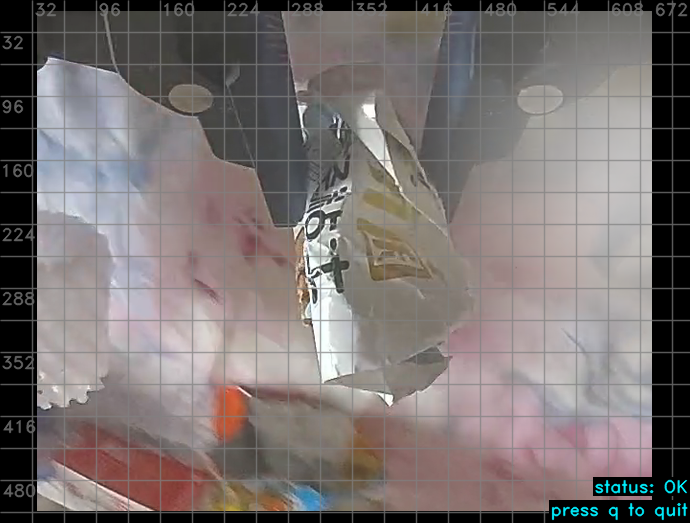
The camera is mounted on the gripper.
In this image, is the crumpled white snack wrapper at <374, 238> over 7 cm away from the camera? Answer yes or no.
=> yes
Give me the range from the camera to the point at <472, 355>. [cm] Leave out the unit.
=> 17.9
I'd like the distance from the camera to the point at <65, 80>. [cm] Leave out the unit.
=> 18.1
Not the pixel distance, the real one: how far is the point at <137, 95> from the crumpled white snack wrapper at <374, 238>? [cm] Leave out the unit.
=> 11.3
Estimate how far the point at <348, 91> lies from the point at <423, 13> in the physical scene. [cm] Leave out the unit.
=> 4.4
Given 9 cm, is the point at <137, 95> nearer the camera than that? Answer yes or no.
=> no
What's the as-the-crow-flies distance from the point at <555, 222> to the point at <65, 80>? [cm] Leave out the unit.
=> 16.2
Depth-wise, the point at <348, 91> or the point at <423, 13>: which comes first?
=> point at <348, 91>
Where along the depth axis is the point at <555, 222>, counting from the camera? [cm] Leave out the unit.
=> 14.8
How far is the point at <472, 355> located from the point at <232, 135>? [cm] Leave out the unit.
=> 11.5
